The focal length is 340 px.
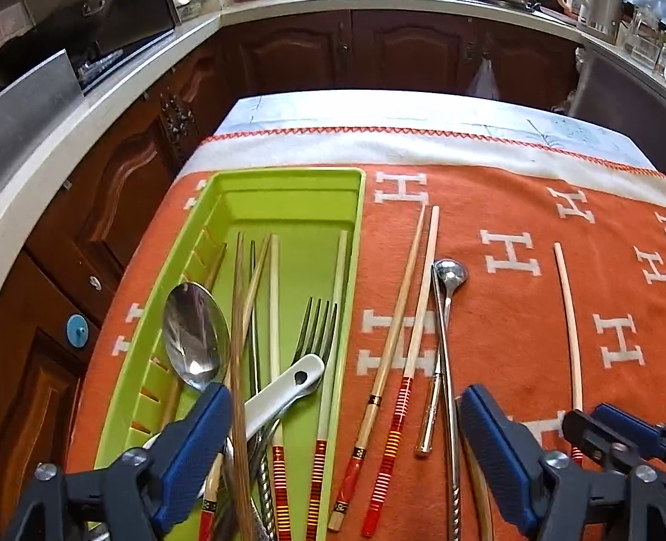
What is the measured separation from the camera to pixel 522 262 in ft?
0.77

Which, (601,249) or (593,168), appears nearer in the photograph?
(601,249)

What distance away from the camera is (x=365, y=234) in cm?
25.8

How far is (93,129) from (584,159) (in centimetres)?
59.1

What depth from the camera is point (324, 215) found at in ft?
0.86

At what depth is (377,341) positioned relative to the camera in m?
0.20

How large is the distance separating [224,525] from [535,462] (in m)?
0.15

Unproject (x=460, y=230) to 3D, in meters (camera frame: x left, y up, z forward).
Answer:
(-0.101, 0.033, 0.258)

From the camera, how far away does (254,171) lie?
24.7 centimetres

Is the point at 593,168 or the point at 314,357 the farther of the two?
the point at 593,168

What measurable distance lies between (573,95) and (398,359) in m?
1.16

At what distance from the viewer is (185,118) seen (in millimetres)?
584

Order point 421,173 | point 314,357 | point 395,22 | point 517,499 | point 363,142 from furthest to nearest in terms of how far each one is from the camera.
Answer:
1. point 395,22
2. point 363,142
3. point 421,173
4. point 314,357
5. point 517,499

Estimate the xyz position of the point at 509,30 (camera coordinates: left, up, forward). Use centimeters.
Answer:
(-49.8, 71.3, 71.7)

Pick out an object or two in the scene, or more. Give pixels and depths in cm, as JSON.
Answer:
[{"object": "large steel spoon", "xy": [192, 333], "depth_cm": 17.8}]

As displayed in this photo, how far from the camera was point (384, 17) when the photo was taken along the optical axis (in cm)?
72.9

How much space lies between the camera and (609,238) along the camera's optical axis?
0.25 m

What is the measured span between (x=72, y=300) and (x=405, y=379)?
34.7 centimetres
